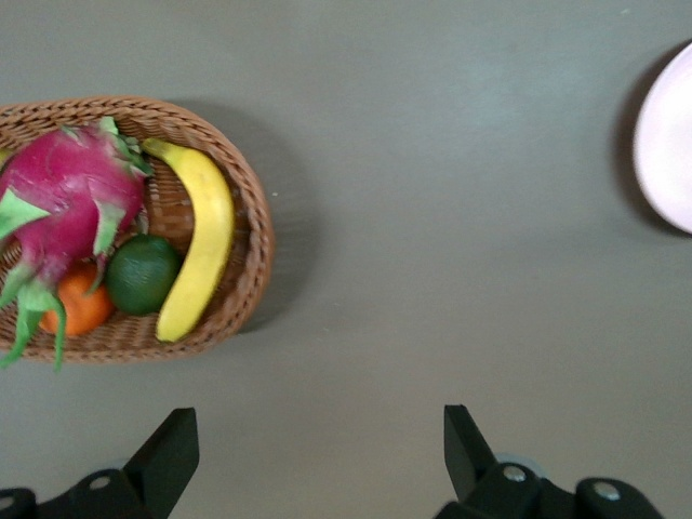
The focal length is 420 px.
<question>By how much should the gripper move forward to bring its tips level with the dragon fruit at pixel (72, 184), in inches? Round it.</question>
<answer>7 inches</answer>
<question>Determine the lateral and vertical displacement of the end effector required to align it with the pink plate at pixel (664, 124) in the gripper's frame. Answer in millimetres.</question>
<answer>312 millimetres to the right, 161 millimetres up</answer>
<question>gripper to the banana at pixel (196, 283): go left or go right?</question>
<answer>left</answer>
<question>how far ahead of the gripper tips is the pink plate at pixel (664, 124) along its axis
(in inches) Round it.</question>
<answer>10 inches</answer>
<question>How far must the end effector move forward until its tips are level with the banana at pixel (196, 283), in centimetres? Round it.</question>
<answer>23 centimetres</answer>
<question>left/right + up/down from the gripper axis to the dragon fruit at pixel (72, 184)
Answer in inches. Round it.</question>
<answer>8 inches to the left, 4 inches up</answer>
